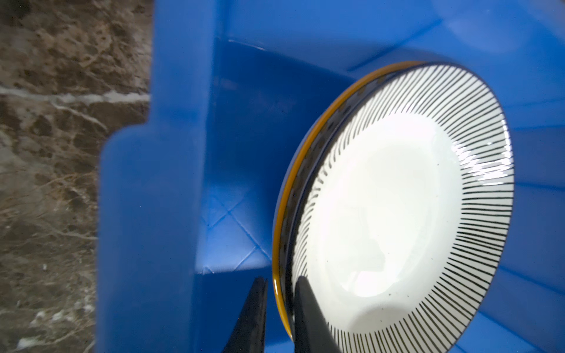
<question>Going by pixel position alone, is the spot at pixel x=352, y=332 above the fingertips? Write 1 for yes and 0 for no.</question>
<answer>0</answer>
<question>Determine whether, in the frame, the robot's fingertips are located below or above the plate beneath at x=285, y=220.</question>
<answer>below</answer>
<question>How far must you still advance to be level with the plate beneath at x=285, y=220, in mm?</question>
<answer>~13 mm</answer>
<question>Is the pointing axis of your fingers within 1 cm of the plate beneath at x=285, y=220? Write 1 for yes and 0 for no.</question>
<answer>0</answer>
